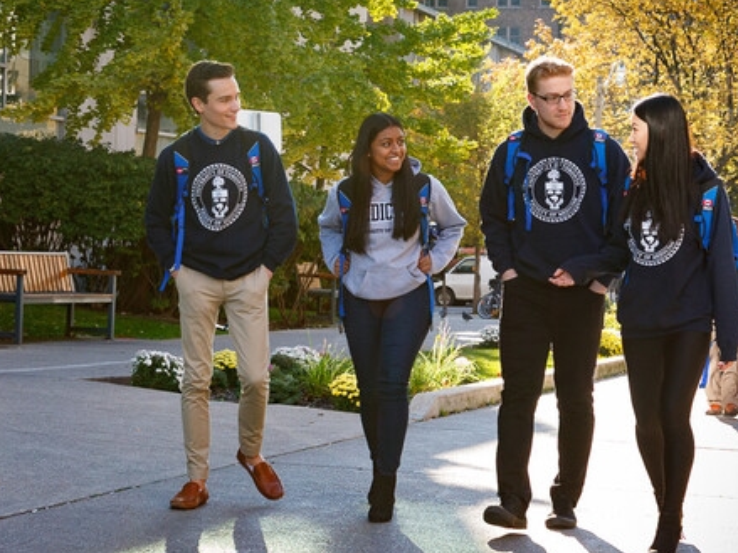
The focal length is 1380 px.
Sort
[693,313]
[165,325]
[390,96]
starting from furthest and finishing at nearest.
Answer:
1. [390,96]
2. [165,325]
3. [693,313]

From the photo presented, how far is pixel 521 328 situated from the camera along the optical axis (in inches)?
233

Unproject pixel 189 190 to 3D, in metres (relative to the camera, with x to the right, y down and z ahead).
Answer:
(-0.81, -0.39, 6.22)

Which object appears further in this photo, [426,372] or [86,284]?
[86,284]

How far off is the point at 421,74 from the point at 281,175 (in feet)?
74.3

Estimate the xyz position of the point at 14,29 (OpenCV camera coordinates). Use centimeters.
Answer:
(-524, -365, 2040)

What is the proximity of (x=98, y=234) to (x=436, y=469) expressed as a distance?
12.0m

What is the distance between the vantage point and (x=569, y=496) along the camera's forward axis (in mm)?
6062

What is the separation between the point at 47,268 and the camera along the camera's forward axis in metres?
16.7

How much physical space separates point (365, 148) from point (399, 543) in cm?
177

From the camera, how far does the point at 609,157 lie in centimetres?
581

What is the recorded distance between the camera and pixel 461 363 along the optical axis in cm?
1257

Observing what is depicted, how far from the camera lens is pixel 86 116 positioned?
70.0 ft

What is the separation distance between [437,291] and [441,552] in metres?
35.8

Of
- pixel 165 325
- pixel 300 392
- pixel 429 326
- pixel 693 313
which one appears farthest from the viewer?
pixel 165 325

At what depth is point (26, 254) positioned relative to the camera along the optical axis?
16.2 m

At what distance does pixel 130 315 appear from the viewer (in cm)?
2073

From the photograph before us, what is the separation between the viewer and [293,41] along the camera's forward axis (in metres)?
21.0

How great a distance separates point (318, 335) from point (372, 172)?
42.7ft

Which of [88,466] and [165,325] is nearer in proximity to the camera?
[88,466]

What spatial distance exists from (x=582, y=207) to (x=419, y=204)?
817mm

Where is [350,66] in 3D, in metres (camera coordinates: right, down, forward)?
(-0.31, -3.50, 23.00)

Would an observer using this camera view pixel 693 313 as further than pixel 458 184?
No
